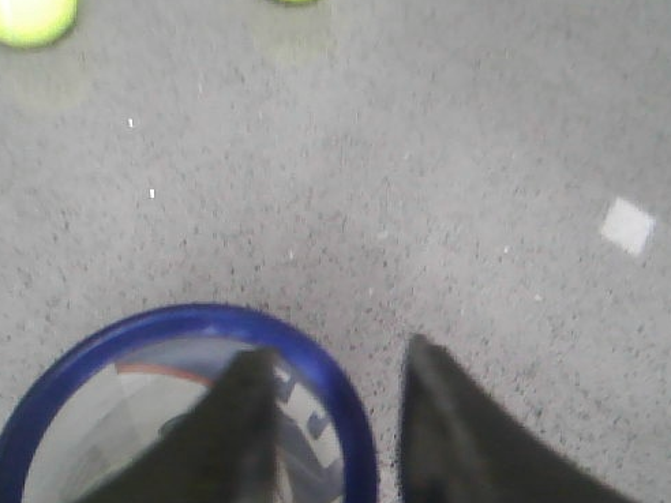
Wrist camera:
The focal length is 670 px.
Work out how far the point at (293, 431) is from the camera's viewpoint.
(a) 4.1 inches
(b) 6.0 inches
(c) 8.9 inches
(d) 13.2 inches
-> b
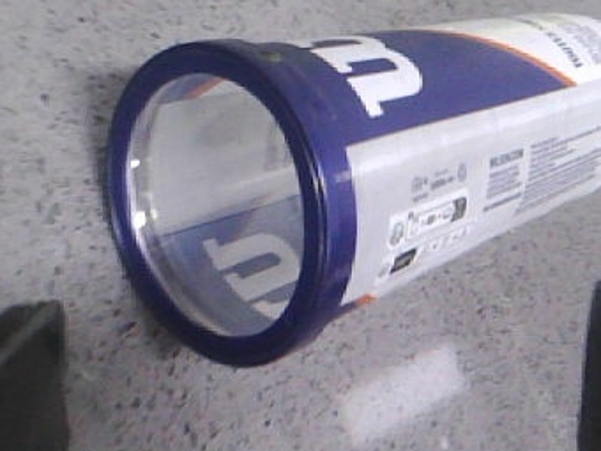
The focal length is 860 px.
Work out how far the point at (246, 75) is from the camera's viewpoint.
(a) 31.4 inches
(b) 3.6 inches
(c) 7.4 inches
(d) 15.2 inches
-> c
